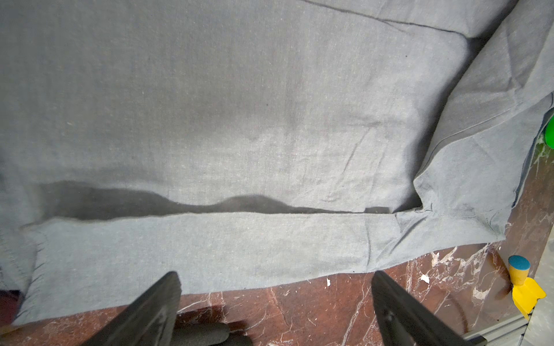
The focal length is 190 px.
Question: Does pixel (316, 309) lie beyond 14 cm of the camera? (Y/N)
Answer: Y.

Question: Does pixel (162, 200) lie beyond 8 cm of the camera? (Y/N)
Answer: Y.

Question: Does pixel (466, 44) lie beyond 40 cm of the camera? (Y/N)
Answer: N.

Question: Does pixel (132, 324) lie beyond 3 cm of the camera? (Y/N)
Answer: Y.

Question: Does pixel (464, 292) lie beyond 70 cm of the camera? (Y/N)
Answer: N.

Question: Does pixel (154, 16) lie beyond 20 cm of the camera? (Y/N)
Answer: N.

